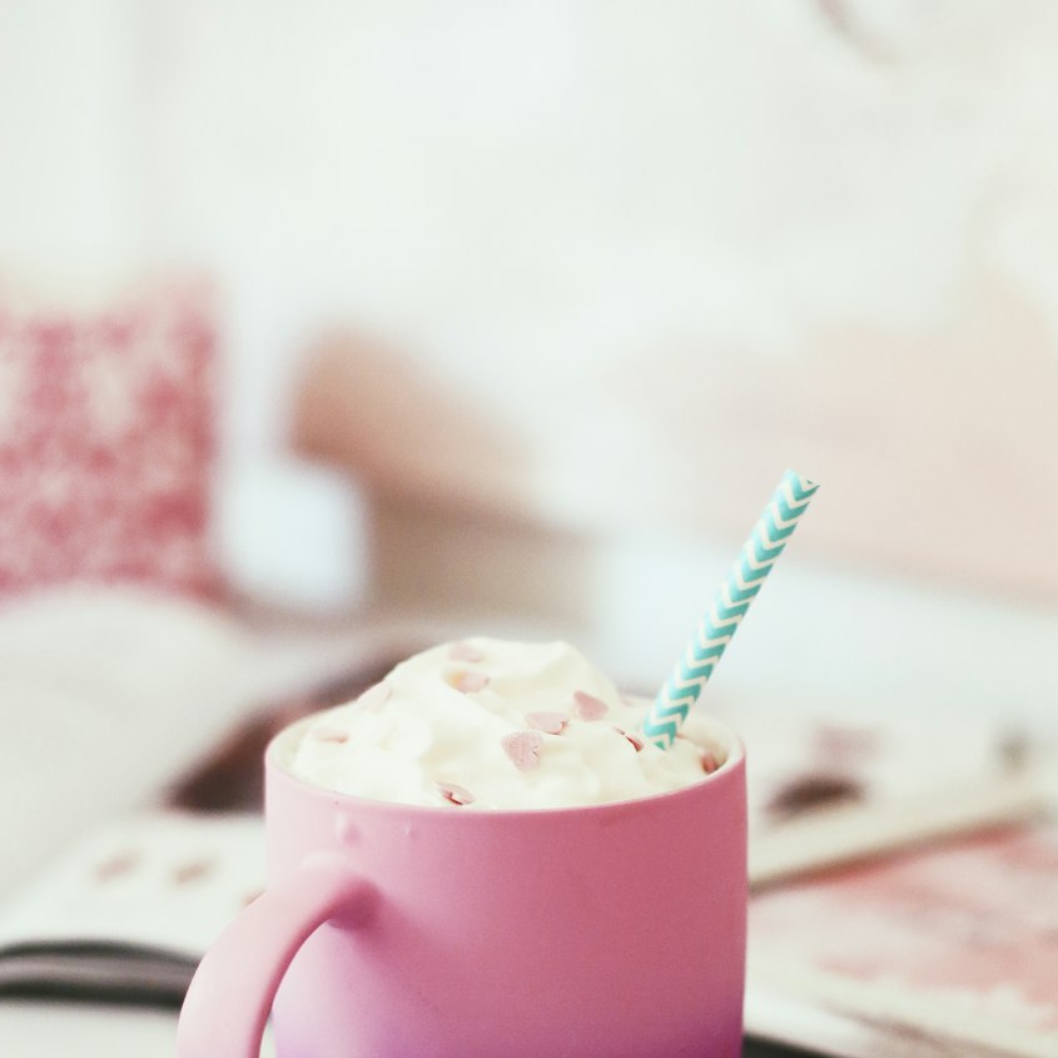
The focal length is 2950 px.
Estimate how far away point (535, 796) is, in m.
0.52
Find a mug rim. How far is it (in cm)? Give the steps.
Position in the image: (493, 815)
Endpoints: (266, 780), (738, 770)
Size in the image = sqrt((738 - 266)**2 + (780 - 770)**2) = 472 px
True size ~ 8.8 cm
Depth = focal length * true size / size in the image = 2950 * 8.8 / 472 = 55.0 cm
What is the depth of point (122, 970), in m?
0.68
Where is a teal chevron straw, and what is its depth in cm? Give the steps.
Position in the image: (726, 610)
Endpoints: (654, 741), (803, 478)
Size in the image = sqrt((803 - 654)**2 + (741 - 478)**2) = 302 px
True size ~ 5.6 cm
Depth = focal length * true size / size in the image = 2950 * 5.6 / 302 = 54.7 cm
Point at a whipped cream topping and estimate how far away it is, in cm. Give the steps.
Position in the image: (497, 735)
Endpoints: (302, 730), (720, 740)
Size in the image = sqrt((720 - 302)**2 + (740 - 730)**2) = 418 px
True size ~ 7.6 cm
Depth = focal length * true size / size in the image = 2950 * 7.6 / 418 = 53.6 cm
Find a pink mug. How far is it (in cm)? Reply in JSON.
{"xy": [486, 1033], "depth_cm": 52.0}
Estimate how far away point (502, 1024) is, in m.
0.52
